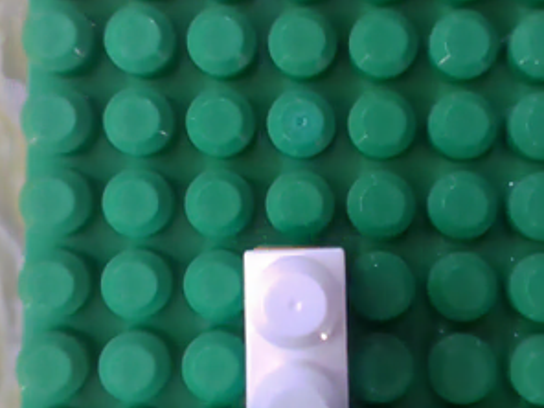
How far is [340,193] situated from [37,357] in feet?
0.350

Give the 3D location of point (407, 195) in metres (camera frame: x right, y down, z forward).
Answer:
(0.042, -0.003, 0.257)

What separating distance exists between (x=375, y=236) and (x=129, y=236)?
7.7 cm

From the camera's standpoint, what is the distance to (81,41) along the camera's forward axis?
0.265 m

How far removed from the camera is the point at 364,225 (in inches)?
10.13

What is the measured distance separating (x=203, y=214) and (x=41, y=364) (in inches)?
2.64

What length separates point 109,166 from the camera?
269 millimetres

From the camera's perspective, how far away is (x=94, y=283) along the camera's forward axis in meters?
0.268

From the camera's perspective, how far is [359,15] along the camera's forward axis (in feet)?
0.887

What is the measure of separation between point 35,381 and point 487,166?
0.512 feet

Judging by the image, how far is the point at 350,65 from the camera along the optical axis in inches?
10.61

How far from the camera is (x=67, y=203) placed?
26.1 centimetres

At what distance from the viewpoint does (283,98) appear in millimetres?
262

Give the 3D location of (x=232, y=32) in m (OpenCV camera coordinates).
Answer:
(-0.012, -0.054, 0.261)

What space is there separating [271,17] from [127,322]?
0.355ft

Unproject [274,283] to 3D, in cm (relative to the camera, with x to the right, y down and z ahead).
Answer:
(0.1, 1.7, 17.5)

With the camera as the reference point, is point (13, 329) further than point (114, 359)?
Yes

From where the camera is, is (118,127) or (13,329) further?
(13,329)

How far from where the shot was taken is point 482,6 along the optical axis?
271 mm

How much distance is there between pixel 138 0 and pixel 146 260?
84mm
